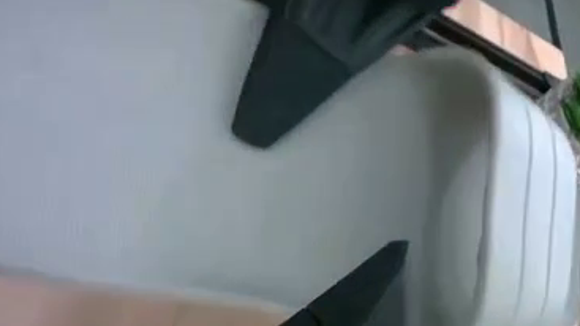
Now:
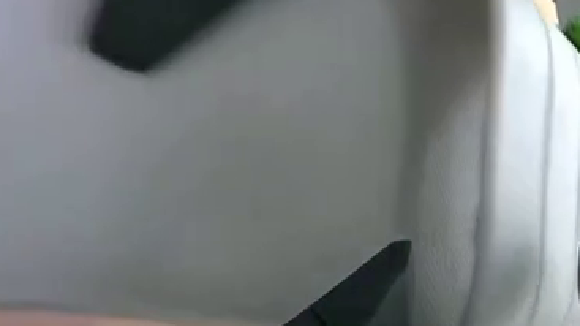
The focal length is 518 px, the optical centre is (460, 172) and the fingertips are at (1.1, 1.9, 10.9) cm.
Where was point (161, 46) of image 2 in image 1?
[276, 132]
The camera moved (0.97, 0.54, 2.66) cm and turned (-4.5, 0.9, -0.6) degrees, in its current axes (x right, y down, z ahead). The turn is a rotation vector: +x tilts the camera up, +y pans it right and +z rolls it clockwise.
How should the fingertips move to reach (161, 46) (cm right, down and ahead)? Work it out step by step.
Same point in image 1: (276, 132)
Lens distortion: small
With the camera's turn undone = (276, 132) rotated by (4.5, -0.9, 0.6) degrees = (266, 88)
Parallax in x = 266 − 161 = 105 px
Pixels from centre = 266 − 460 = -194 px
Depth = (focal length × move right − pixels from centre × move ahead) ÷ parallax = (518 × 0.97 − (-194) × 2.66) ÷ 105 = (502.46 − (-516.04)) ÷ 105 = 1018.5 ÷ 105 = 9.7 cm
Right of the camera = (x − centre x) × depth ÷ focal length = (161 − 460) × 9.7 ÷ 518 = -5.6 cm
Down from the camera = (y − centre y) × depth ÷ focal length = (46 − 172) × 9.7 ÷ 518 = -2.4 cm
Offset = (right, down, depth) − fingertips = (-5.6, -2.4, 9.7) − (1.1, 1.9, 10.9) = (-6.7, -4.3, -1.2) cm
Between the fingers? no
